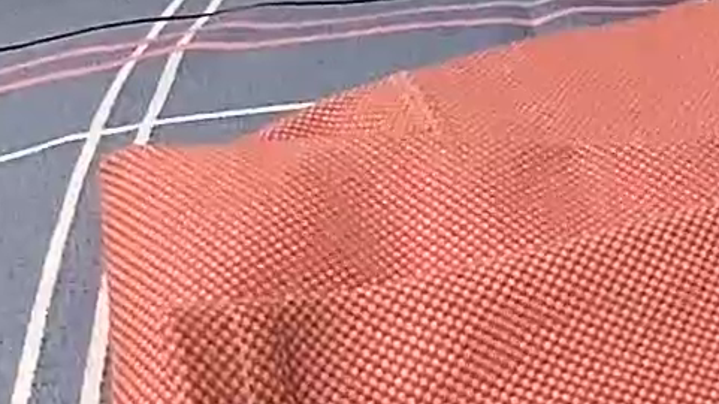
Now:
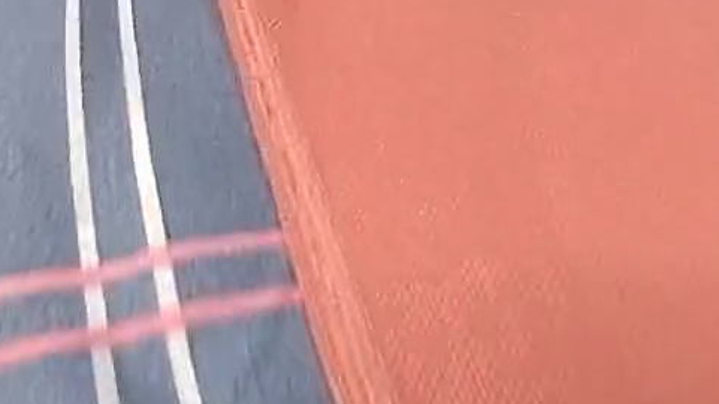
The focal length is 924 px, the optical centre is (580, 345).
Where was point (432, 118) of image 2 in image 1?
out of view
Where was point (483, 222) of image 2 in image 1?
out of view
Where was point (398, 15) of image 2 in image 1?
out of view
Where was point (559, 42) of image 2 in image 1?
out of view
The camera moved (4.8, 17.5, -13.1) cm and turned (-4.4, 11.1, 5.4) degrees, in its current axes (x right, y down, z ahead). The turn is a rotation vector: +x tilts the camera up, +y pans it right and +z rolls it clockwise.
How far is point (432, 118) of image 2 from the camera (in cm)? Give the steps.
Same point in image 1: out of view, so can't triangulate
Depth by eye ≈ 17.5 cm
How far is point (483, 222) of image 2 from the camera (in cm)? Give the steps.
Same point in image 1: out of view, so can't triangulate
Depth by eye ≈ 16.0 cm
